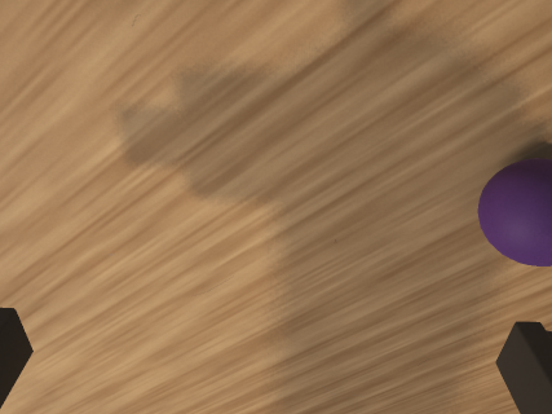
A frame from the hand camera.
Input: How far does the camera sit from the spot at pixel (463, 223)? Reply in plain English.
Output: Looks like 20.0 cm.
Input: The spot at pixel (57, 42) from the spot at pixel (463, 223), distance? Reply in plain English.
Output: Roughly 18.6 cm.
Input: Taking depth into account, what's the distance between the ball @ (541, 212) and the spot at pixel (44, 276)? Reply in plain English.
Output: Looks like 22.8 cm.
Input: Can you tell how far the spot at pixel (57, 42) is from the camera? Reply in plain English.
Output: Roughly 15.2 cm from the viewpoint.
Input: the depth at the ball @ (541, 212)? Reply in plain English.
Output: Roughly 15.0 cm.
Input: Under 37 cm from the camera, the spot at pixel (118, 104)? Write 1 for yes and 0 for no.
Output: 1
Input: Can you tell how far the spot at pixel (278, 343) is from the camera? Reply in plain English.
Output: 25.5 cm from the camera.
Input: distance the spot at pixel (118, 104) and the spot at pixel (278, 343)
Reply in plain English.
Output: About 16.3 cm.
